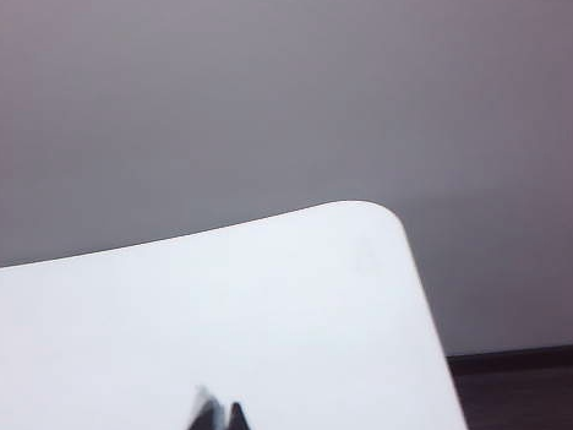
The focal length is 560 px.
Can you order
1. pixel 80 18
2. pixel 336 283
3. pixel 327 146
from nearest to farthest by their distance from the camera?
pixel 336 283
pixel 80 18
pixel 327 146

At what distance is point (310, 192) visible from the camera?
2.936 feet

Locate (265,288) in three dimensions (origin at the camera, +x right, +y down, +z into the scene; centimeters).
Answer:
(-1.7, 5.7, 43.6)

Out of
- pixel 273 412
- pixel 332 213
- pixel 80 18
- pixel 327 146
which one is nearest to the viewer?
pixel 273 412

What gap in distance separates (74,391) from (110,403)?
3.2 centimetres

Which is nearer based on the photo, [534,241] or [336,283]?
[336,283]

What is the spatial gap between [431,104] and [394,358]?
1.707ft

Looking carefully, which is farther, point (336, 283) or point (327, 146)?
point (327, 146)

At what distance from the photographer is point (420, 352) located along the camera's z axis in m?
0.368

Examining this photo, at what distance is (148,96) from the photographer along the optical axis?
78.7 cm

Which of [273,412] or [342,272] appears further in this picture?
[342,272]

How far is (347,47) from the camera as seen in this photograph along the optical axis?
0.746 metres

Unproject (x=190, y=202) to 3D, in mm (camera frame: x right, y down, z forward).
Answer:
(-157, -20, 905)

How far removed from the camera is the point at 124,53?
0.748 m

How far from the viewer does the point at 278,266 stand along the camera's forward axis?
453mm

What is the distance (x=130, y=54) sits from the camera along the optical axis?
749 millimetres

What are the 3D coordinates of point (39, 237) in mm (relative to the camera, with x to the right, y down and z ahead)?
(-421, 37, 946)

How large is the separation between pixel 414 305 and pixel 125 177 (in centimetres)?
59.7

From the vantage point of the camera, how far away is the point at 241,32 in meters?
0.732

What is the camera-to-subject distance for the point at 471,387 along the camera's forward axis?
3.948 feet

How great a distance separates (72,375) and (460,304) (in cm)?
83.3

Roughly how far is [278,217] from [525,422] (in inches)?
34.97

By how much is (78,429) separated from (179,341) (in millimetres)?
85
